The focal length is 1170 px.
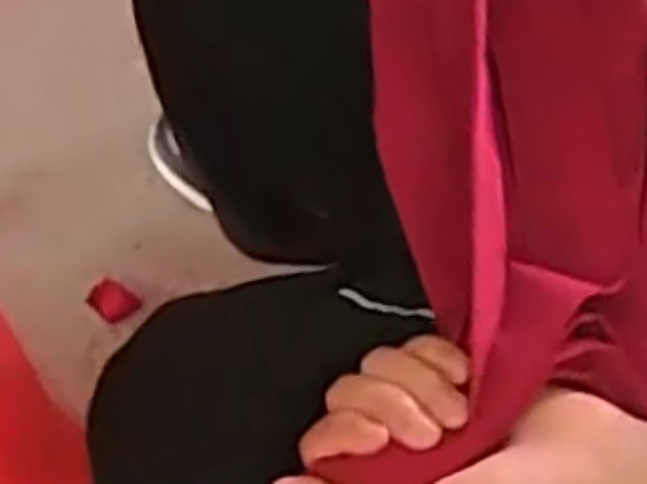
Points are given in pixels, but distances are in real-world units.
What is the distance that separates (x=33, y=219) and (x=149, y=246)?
10.8 centimetres

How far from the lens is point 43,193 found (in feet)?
3.682

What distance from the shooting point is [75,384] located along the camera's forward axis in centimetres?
109.9

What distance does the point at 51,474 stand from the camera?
3.104 ft

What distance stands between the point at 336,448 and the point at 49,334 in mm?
700

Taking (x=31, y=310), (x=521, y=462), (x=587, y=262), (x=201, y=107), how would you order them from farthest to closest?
1. (x=31, y=310)
2. (x=201, y=107)
3. (x=587, y=262)
4. (x=521, y=462)

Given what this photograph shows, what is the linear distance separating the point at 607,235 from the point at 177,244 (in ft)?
2.233

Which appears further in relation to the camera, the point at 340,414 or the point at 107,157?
the point at 107,157

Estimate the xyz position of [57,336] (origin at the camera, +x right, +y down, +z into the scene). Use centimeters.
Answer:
(-24.2, 8.7, 110.4)

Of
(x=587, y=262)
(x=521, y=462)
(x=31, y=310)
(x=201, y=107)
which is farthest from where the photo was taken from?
(x=31, y=310)

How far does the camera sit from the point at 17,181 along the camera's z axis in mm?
1121

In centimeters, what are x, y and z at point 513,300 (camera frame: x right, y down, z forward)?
(7.8, 2.4, 47.6)

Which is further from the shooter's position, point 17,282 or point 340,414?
point 17,282

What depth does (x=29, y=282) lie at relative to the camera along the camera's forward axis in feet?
3.648

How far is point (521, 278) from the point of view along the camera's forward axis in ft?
1.578

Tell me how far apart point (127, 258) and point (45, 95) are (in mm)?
172

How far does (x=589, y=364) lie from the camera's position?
0.458 meters

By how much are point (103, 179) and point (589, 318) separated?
0.749m

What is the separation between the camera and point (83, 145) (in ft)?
3.729

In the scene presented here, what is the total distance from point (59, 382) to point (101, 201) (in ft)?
0.561

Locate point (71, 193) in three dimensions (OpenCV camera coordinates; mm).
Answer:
(-232, -44, 1124)

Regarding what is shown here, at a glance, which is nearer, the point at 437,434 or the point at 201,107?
the point at 437,434

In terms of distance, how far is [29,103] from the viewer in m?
1.131
